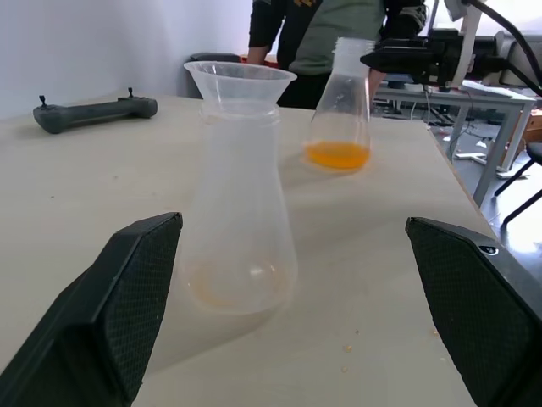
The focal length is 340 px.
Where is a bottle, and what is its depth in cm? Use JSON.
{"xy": [337, 144], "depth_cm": 43.2}
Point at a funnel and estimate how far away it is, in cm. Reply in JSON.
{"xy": [217, 78], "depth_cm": 15.7}
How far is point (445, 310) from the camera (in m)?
0.08
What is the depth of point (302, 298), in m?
0.23
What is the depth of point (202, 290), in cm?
23.1
